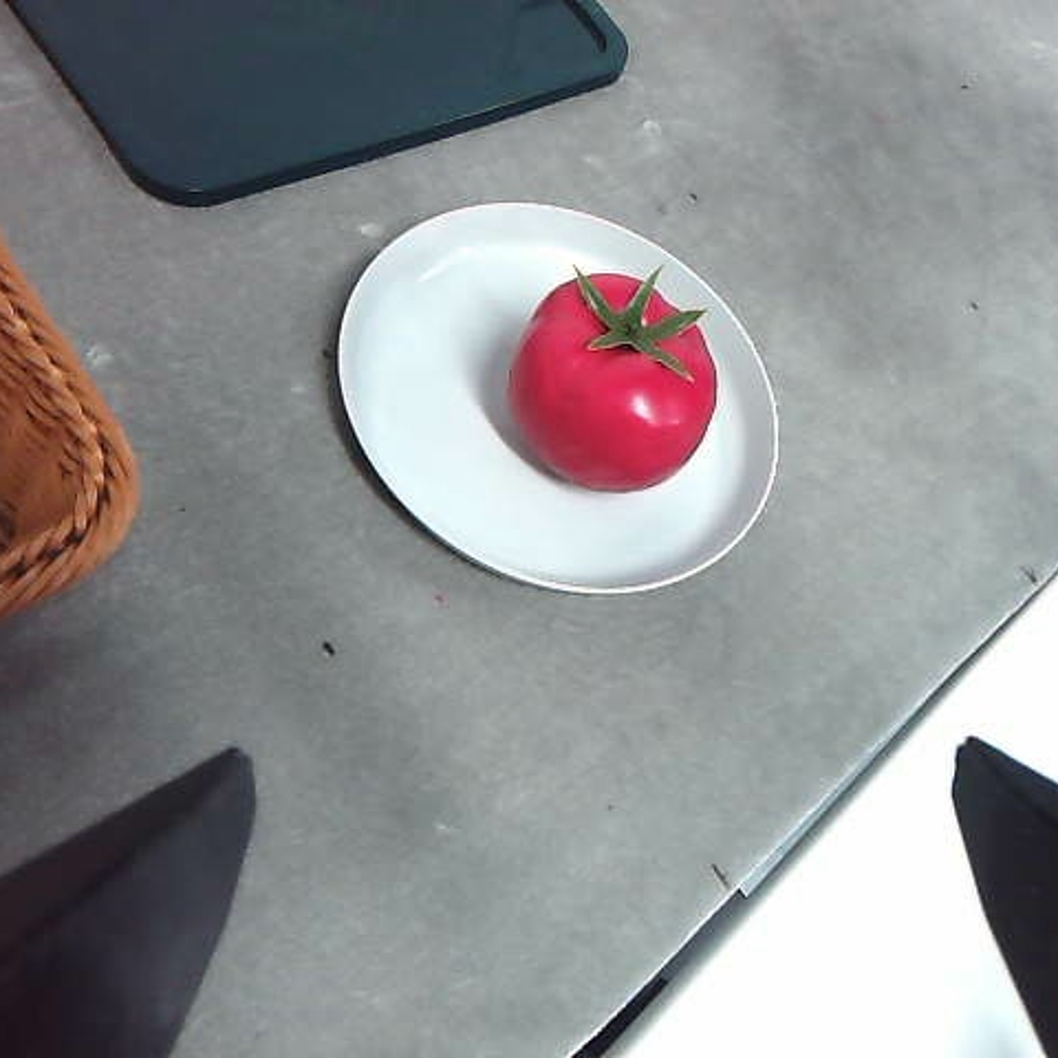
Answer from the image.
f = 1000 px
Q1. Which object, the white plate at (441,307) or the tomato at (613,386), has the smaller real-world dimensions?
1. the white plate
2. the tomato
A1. 2

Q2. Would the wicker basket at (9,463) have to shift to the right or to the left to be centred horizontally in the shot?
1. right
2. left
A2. 1

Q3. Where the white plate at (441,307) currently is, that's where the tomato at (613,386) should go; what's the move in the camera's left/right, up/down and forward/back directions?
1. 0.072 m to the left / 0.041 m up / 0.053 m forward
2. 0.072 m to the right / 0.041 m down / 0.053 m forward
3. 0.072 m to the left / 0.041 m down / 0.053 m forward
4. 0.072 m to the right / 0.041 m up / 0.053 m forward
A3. 1

